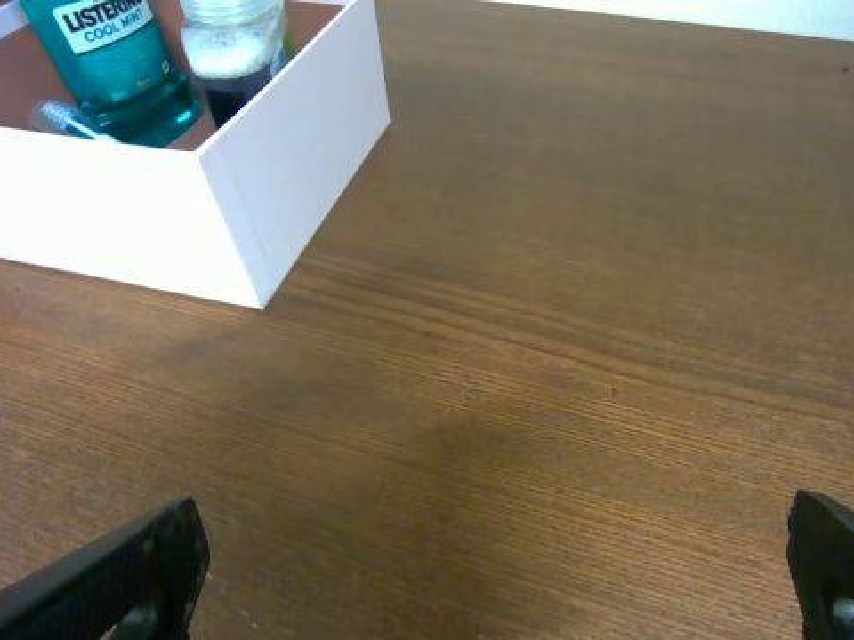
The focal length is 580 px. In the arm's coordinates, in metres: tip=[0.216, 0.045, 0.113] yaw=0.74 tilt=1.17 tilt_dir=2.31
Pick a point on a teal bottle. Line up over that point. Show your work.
Teal bottle: pixel (102, 36)
Spot straight below the gripper: below the image
Gap right in the image ≈ -0.226 m
Gap up in the image ≈ 0.308 m
Image right, in the arm's axes = (cos(yaw), sin(yaw)) = (cos(0.74), sin(0.74)) = (0.738, 0.674)
Image up, in the arm's axes = (-sin(yaw), cos(yaw)) = (-0.674, 0.738)
Move = gap right · image right + gap up · image up = -0.226 · (0.738, 0.674) + 0.308 · (-0.674, 0.738) = (-0.374, 0.075) m
New position = tip + move = (0.216, 0.045) + (-0.374, 0.075) = (-0.158, 0.120) m
Length of the move = √((-0.374)² + 0.075²) = 0.381 m
Lined up to begin with (within 0.02 m)? 0.381 ≥ 0.02, so no
